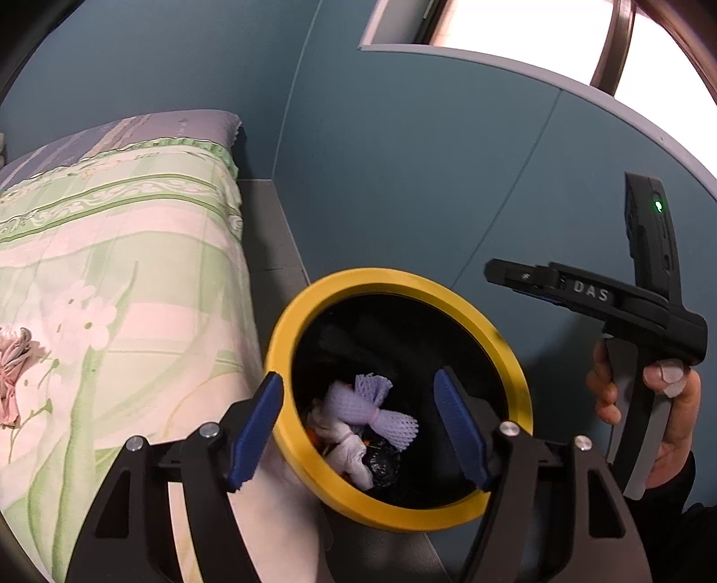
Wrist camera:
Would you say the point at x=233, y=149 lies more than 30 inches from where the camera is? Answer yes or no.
yes
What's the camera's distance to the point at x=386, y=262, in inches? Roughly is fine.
24
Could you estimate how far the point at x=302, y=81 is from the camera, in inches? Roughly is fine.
41
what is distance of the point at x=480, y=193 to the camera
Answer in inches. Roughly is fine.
14
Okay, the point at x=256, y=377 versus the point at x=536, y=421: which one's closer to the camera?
point at x=256, y=377
